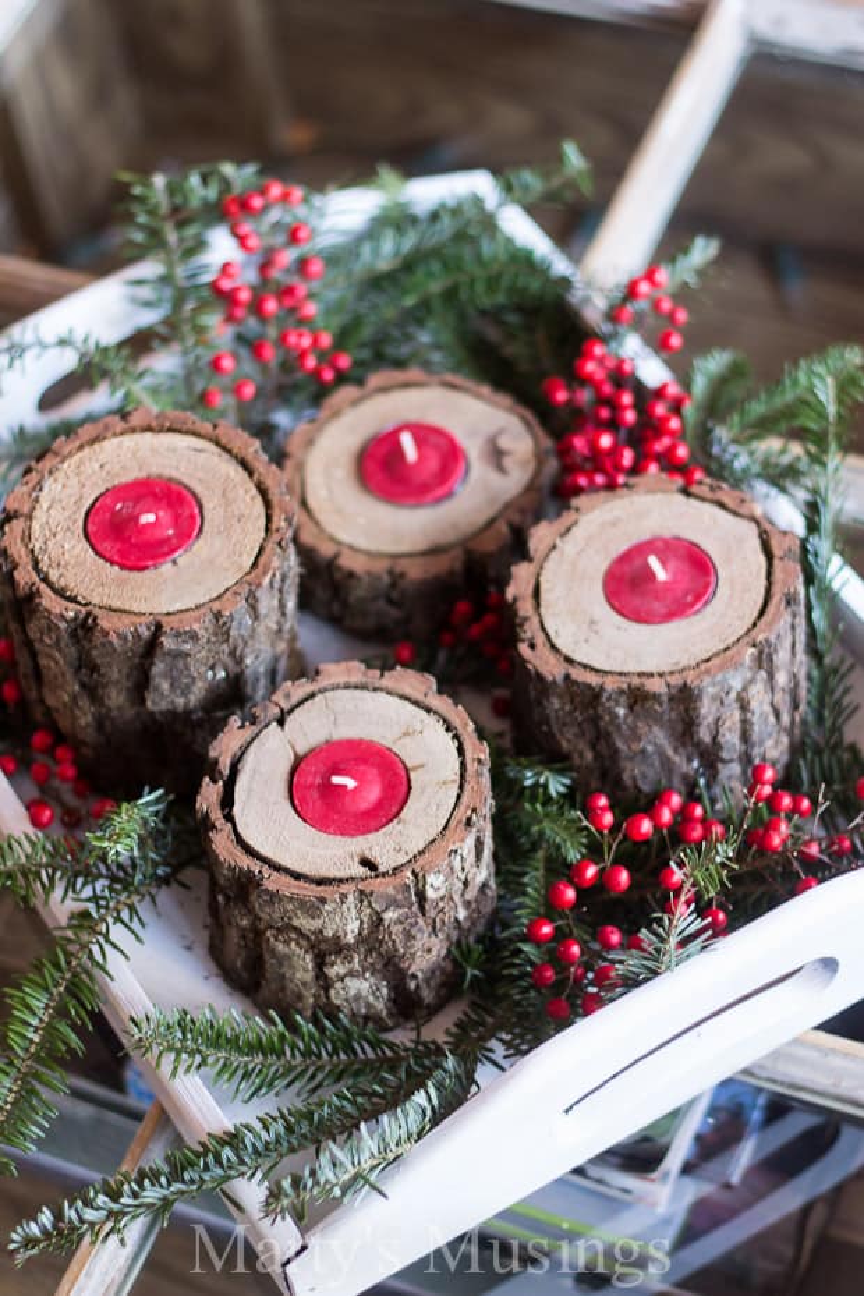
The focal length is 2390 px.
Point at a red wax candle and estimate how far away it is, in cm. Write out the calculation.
Position in the image: (350, 786)
Edge pixels: (291, 793), (410, 781)
Apparent size = sqrt((410 - 291)**2 + (793 - 781)**2) = 120 px
Real size ~ 3.8 cm
Depth = focal length * real size / apparent size = 2390 * 3.8 / 120 = 75.7 cm
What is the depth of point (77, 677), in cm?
81.1
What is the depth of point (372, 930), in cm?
75.4
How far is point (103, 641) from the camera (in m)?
0.790
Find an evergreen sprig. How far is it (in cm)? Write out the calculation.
Position in the image: (276, 1050)
Edge pixels: (128, 1038), (438, 1058)
Apparent size = sqrt((438 - 128)**2 + (1058 - 1038)**2) = 311 px
Real size ~ 9.9 cm
Depth = focal length * real size / apparent size = 2390 * 9.9 / 311 = 76.1 cm
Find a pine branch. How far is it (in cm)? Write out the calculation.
Position in the image: (219, 1162)
Edge pixels: (10, 1246), (461, 1070)
Apparent size = sqrt((461 - 10)**2 + (1246 - 1070)**2) = 484 px
Real size ~ 14.9 cm
Depth = focal length * real size / apparent size = 2390 * 14.9 / 484 = 73.6 cm
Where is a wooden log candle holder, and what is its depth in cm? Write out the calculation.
Position in the image: (349, 846)
Edge pixels: (335, 1011), (363, 668)
Apparent size = sqrt((363 - 335)**2 + (1011 - 668)**2) = 344 px
Real size ~ 11.0 cm
Depth = focal length * real size / apparent size = 2390 * 11.0 / 344 = 76.4 cm
